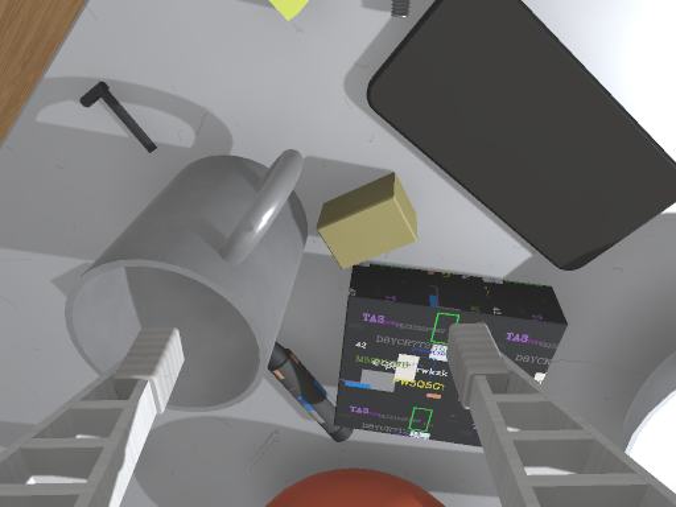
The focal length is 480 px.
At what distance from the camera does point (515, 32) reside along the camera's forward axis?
0.20m

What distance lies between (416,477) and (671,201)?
10.87 inches

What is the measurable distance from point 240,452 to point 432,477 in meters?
0.16

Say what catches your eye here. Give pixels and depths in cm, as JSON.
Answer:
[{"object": "box", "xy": [412, 345], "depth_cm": 26.5}, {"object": "block", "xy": [367, 222], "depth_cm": 23.2}, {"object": "hex key", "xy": [118, 110], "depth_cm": 24.0}, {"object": "phone", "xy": [523, 128], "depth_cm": 21.9}, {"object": "mug", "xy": [200, 254], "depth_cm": 18.0}, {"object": "marker", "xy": [306, 391], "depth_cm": 32.1}]

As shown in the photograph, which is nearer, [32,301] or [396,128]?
[396,128]

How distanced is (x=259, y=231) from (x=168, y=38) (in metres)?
0.11

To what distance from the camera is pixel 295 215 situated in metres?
0.25

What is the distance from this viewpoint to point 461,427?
297mm

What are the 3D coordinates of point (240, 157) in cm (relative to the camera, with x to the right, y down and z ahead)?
(-5.0, -5.0, 25.1)

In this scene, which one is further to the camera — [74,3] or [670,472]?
[74,3]

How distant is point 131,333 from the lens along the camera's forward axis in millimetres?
229

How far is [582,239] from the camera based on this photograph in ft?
0.81

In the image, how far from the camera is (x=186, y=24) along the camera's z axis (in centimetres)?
21.9

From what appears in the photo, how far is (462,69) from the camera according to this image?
0.21 metres

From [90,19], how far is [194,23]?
0.163 ft

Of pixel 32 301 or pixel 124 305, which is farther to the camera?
pixel 32 301

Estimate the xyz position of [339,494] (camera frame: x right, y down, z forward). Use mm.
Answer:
(1, 163, 327)

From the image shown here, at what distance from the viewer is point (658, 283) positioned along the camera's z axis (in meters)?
0.27
